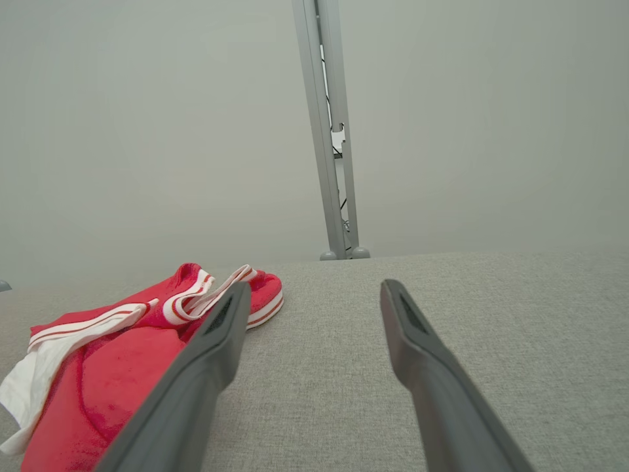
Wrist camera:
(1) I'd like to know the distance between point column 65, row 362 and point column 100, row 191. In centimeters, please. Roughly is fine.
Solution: ~62 centimeters
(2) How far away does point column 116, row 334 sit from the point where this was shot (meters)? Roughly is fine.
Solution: The camera is 0.24 meters from point column 116, row 334.
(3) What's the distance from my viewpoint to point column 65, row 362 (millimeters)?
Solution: I'd say 210 millimeters.
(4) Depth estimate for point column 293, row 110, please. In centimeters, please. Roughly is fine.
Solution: It's roughly 60 centimeters from the lens.
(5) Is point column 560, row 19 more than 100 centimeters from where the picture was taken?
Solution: no
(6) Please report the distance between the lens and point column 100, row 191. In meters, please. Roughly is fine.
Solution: It's about 0.71 meters away.
